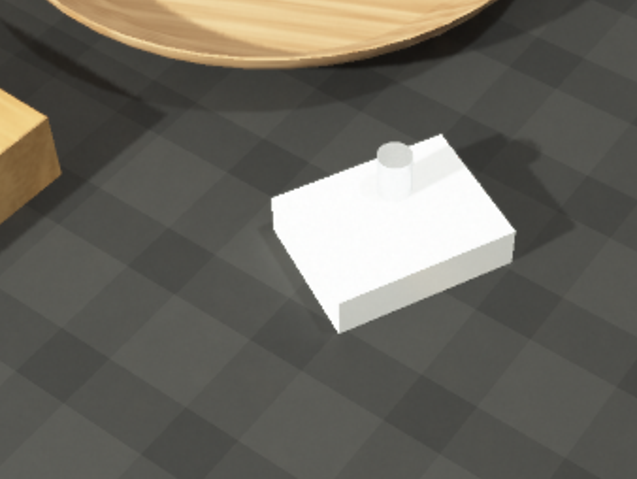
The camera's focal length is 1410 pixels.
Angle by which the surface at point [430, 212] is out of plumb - 90°
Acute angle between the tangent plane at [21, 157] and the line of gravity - 0°
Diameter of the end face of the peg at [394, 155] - 1.2 cm
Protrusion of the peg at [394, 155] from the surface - 1.6 cm
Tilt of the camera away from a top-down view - 40°
